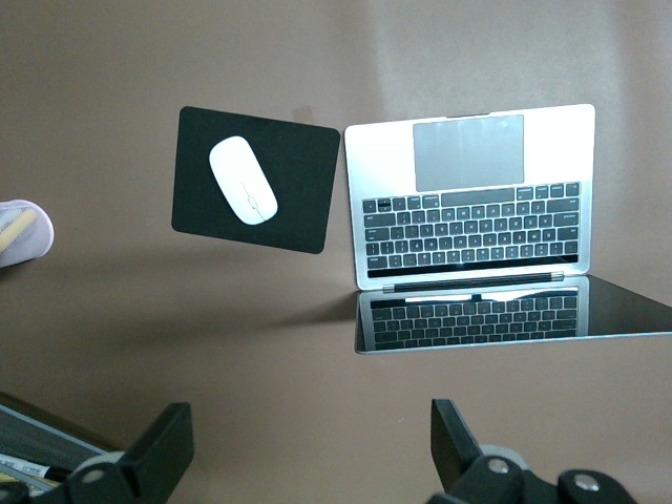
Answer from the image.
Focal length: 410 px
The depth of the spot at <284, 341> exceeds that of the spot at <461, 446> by 17.8 inches.
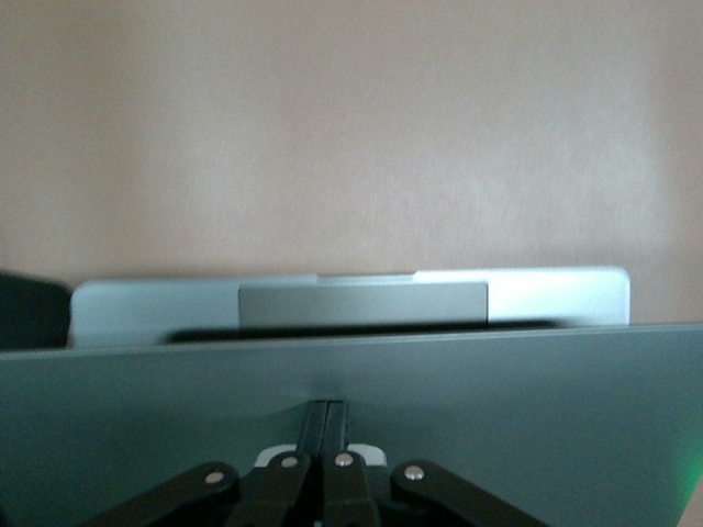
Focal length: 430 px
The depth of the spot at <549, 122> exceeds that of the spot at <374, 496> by 5.4 inches.
